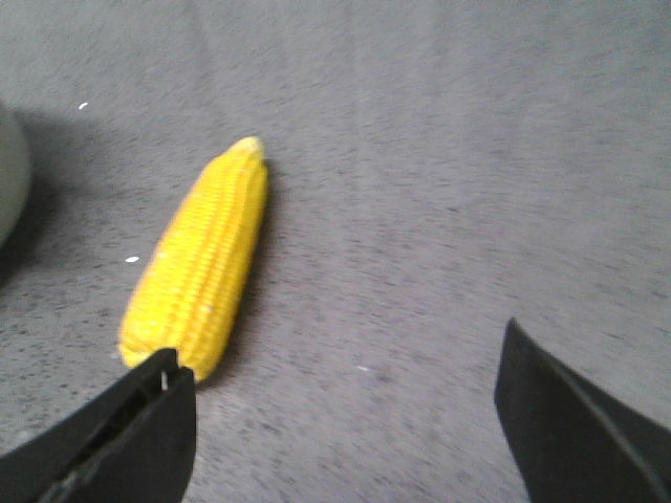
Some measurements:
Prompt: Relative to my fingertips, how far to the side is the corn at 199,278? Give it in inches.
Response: 3 in left

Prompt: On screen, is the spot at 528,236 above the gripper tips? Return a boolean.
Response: true

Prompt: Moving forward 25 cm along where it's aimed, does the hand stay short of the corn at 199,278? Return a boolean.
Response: false

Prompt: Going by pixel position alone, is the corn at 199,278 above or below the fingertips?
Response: above

